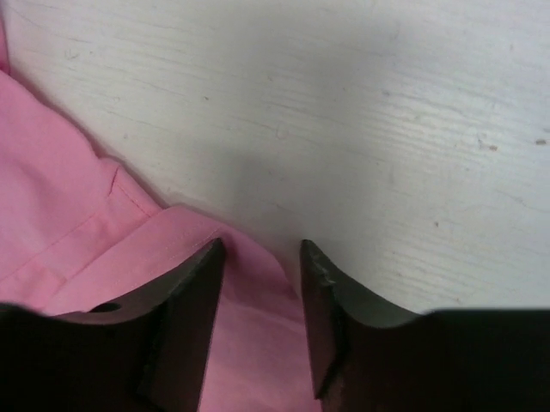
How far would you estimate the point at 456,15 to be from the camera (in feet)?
0.361

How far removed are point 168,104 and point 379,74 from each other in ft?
0.275

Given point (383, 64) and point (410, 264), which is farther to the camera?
point (410, 264)

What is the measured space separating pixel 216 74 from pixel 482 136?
0.333 feet

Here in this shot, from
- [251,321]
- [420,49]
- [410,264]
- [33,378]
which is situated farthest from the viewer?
[251,321]

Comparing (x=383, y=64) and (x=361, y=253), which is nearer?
(x=383, y=64)

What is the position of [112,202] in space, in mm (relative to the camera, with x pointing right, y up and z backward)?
(-76, 4, -156)

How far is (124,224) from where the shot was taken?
0.520ft

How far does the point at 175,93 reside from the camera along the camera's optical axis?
137 millimetres

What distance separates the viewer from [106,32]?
5.32 inches

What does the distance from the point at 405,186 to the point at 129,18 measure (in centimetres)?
12.7

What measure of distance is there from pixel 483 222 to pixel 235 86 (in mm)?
109

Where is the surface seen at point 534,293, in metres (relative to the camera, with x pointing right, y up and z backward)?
(0.103, -0.033, -0.132)

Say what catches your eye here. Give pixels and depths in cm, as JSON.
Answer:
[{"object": "desk", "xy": [386, 119], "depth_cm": 12.4}]

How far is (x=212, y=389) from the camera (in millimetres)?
173

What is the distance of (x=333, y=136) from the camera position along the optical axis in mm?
130

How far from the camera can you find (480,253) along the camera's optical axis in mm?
132

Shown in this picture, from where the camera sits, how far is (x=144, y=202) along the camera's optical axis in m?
0.152
